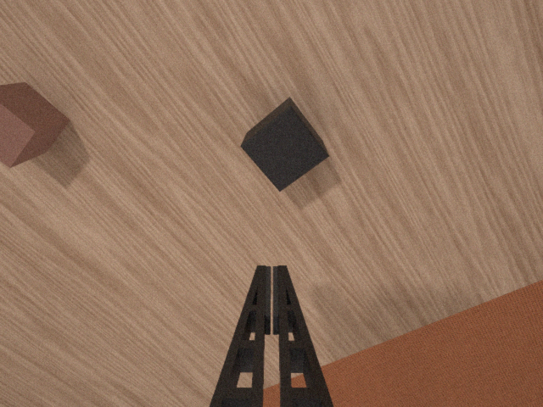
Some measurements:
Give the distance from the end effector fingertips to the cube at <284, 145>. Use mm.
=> About 66 millimeters.
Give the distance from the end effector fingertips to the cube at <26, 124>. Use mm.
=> About 151 millimeters.
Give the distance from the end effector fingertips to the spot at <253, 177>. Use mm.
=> About 82 millimeters.
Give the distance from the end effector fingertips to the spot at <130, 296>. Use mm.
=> About 169 millimeters.
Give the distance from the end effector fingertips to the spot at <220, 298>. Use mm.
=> About 128 millimeters.
